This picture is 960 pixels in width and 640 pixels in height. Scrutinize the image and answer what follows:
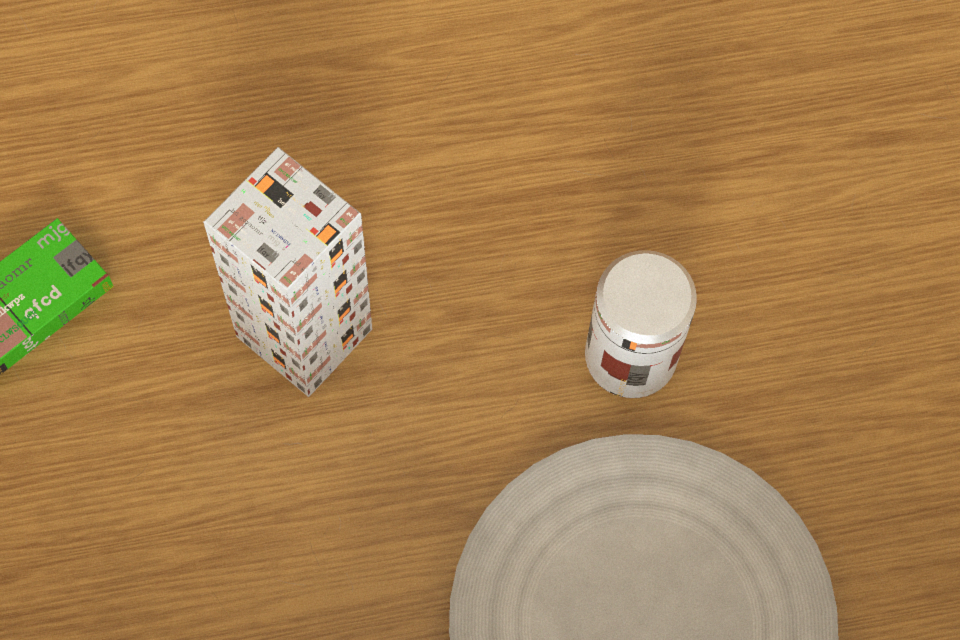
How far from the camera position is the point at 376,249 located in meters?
1.44

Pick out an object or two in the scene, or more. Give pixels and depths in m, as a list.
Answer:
- can [639, 323]: 1.290 m

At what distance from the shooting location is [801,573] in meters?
1.34

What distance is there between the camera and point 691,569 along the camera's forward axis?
4.443 ft

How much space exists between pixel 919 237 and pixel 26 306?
64.6 centimetres

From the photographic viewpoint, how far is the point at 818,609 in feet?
4.37

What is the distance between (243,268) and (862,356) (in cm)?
46.2

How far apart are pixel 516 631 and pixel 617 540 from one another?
0.10 metres

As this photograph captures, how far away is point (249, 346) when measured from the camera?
4.611ft

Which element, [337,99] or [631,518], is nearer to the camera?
[631,518]

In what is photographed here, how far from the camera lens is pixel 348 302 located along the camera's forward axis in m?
1.32

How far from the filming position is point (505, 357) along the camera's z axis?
4.626 feet

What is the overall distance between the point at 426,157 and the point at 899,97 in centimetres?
35.9

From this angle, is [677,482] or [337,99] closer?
[677,482]

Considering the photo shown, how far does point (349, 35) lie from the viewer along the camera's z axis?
149.8cm

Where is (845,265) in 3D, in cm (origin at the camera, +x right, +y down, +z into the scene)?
(26.6, -4.0, 143.9)

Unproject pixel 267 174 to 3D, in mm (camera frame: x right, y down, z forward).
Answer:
(-132, -90, 1228)
